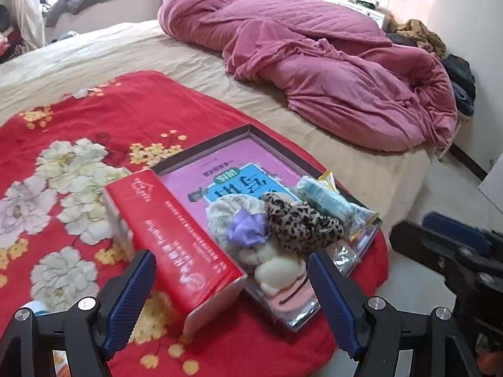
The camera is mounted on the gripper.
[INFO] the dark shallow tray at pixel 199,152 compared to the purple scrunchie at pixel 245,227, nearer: the purple scrunchie
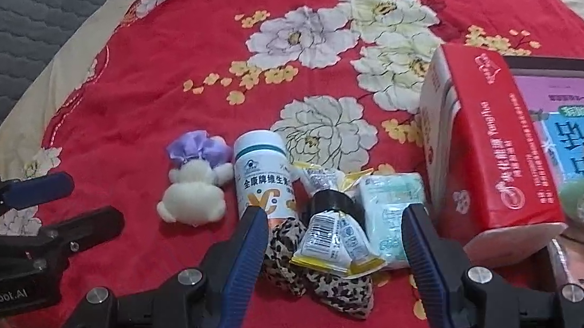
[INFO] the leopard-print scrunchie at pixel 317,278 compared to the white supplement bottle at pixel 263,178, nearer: the leopard-print scrunchie
